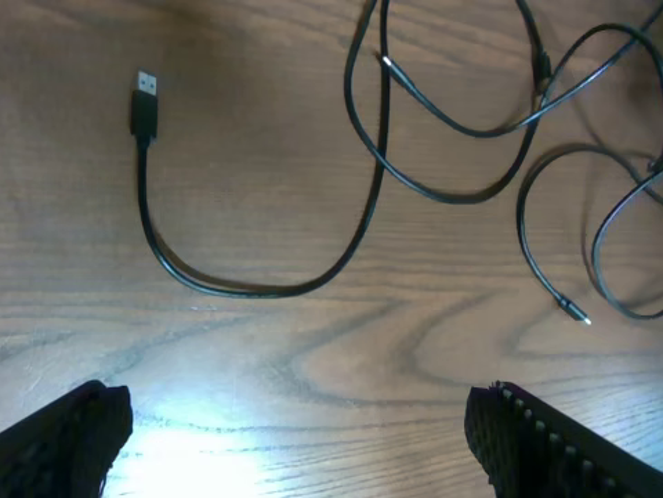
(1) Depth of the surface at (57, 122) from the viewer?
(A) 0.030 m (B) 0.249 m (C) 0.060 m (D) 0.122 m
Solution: B
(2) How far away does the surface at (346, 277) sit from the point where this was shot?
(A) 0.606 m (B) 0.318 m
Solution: B
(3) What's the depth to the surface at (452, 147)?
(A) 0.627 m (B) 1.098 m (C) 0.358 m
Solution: C
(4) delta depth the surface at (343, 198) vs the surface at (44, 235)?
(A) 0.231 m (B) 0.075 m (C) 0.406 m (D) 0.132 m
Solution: B
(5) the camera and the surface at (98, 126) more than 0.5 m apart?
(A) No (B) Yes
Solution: A
